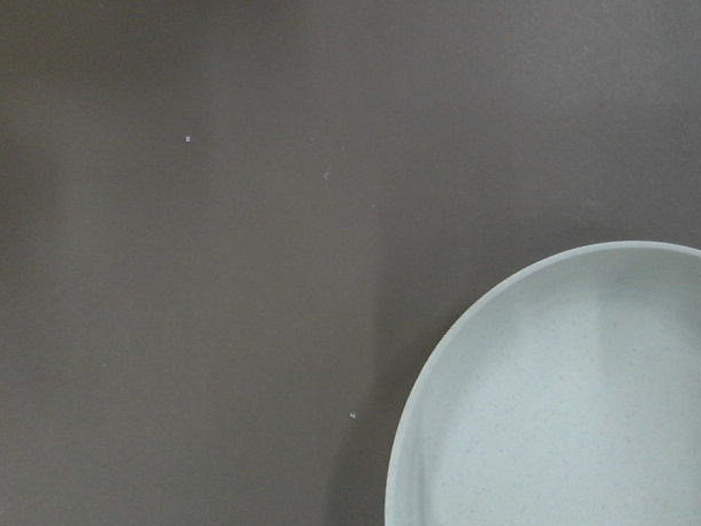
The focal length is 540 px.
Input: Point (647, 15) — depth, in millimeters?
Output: 247
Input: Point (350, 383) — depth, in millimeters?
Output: 219
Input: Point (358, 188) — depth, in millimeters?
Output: 228
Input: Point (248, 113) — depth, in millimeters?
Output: 227
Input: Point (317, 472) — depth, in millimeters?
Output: 214
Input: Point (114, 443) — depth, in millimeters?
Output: 209
